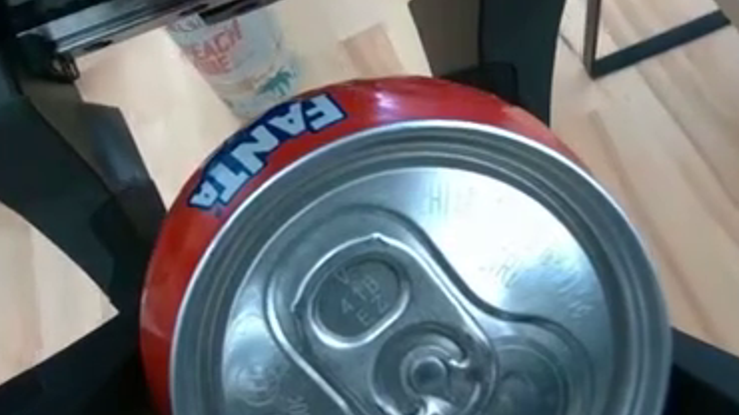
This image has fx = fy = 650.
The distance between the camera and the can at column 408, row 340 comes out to 3 in.
